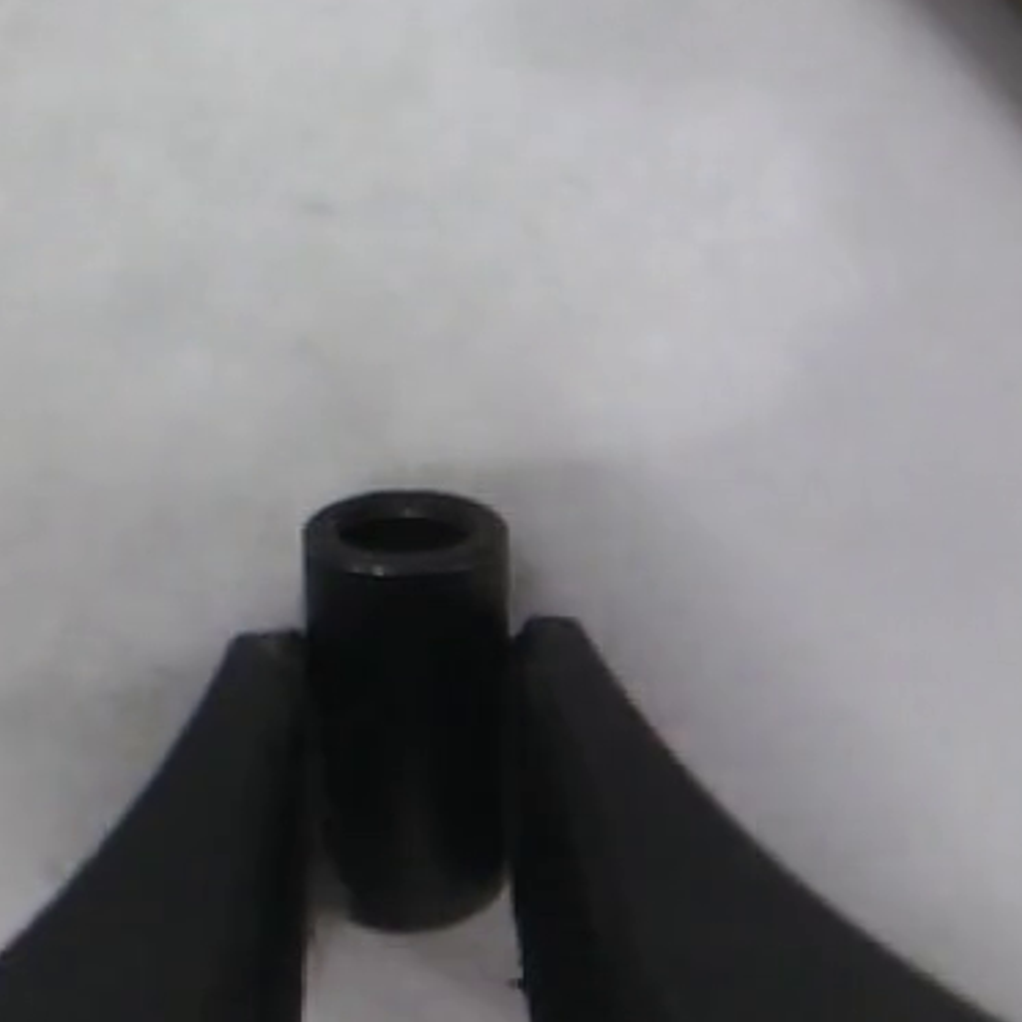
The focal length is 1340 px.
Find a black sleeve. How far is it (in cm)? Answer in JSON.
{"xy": [409, 746], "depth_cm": 10.7}
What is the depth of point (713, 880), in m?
0.078
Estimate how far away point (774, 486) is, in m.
0.131
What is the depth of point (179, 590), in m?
0.127
